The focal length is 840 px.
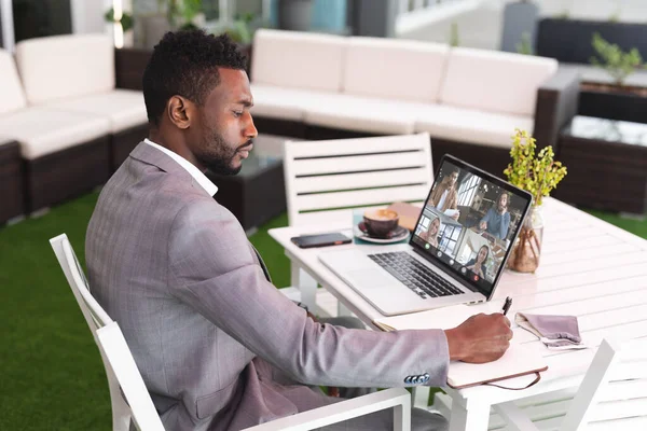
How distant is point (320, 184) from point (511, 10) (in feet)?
19.8

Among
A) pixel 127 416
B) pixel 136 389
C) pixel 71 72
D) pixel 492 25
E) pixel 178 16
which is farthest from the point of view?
pixel 492 25

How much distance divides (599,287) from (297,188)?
1077 mm

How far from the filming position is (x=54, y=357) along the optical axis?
3111mm

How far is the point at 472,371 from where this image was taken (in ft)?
5.14

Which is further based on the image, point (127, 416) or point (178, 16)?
point (178, 16)

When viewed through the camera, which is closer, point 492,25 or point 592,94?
point 592,94

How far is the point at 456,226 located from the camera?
204 centimetres

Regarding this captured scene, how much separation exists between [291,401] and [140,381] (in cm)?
39

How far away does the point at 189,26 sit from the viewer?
6469 mm

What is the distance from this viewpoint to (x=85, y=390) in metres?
2.89

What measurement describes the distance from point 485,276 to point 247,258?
660 mm

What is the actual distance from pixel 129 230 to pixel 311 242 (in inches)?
30.7

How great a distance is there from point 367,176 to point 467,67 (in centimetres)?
290

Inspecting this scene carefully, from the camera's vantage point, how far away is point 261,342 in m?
1.48

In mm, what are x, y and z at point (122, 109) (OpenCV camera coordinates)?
(-1254, -663, 5250)

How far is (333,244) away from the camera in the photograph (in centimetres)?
226

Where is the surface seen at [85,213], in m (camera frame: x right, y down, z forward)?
(-1.32, -0.01, 4.68)

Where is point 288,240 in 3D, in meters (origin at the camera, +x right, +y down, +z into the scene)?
(-0.10, 0.07, 2.29)

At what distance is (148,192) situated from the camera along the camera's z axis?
5.09 ft

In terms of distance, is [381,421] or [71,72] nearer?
[381,421]

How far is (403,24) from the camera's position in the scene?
10.9 metres

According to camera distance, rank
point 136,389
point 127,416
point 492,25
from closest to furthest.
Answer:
point 136,389 < point 127,416 < point 492,25
